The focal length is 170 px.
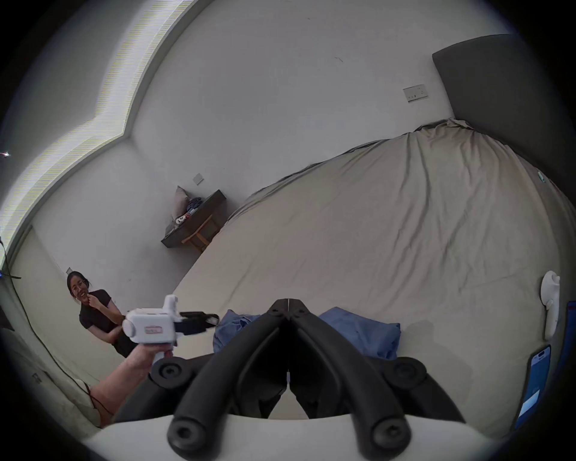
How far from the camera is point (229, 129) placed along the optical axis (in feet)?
4.118

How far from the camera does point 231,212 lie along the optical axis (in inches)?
77.33

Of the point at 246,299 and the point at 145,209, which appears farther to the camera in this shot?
the point at 145,209

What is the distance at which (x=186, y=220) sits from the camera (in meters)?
1.420

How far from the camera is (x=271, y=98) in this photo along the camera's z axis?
100.4 cm

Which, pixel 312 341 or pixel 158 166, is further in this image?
pixel 158 166

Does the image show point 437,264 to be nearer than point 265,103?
Yes

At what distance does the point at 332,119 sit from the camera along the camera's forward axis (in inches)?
39.71

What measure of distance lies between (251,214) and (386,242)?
0.942 m

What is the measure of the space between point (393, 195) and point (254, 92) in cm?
120.4

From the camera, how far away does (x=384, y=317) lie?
0.885ft

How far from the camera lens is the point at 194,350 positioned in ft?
1.482

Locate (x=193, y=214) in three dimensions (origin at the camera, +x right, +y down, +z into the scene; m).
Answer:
(-0.903, -0.162, 1.471)

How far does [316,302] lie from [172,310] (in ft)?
1.089

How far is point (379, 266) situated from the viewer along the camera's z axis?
36.2 cm

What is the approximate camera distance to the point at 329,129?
1066 millimetres

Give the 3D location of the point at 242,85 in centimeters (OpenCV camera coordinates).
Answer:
(-34.8, -111.0, 95.8)

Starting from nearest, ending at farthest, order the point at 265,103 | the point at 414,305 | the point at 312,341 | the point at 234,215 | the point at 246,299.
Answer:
the point at 312,341
the point at 414,305
the point at 246,299
the point at 265,103
the point at 234,215

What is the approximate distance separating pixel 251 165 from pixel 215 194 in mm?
556

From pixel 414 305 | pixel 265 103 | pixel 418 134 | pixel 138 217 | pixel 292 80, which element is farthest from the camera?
pixel 138 217

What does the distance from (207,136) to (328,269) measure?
159.9cm

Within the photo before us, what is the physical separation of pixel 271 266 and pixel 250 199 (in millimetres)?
1100

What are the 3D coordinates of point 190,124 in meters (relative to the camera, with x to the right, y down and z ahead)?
(-0.949, -1.041, 1.277)
